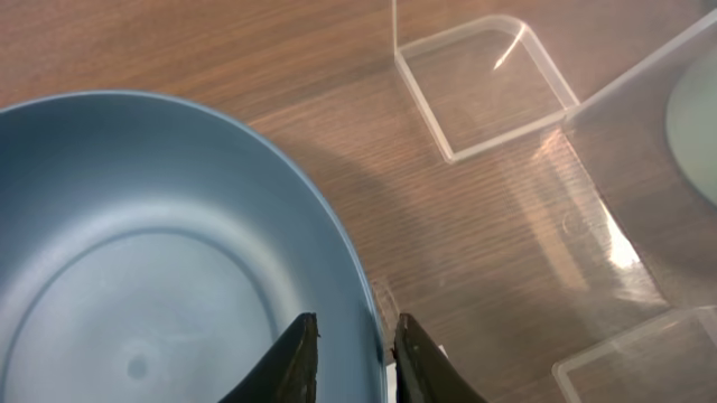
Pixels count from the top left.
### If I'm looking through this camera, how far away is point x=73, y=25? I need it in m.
0.207 m

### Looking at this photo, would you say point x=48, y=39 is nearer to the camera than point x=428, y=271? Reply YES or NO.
NO

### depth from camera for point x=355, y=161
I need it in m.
0.181 m

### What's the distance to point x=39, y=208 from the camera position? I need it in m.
0.143 m

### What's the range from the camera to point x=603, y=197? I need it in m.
0.175 m

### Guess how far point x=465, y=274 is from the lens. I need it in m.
0.166 m

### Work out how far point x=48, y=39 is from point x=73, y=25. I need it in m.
0.015 m

